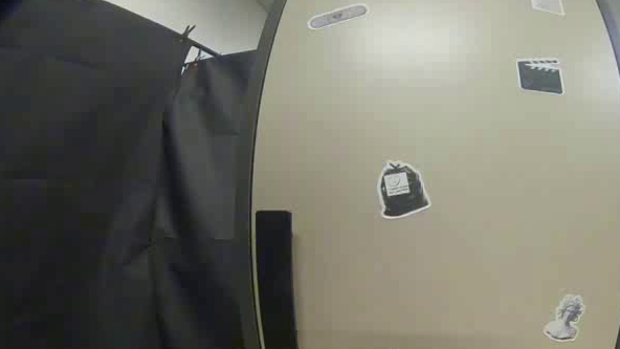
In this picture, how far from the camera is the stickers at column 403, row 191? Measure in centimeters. 27.0 centimeters.
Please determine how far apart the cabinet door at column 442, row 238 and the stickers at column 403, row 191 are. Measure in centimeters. 5.4 centimeters.
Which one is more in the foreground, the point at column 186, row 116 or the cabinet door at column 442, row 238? The cabinet door at column 442, row 238.
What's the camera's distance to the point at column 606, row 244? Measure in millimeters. 205 millimeters.
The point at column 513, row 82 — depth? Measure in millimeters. 259 millimeters.
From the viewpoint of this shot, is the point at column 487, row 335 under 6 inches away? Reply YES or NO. NO.
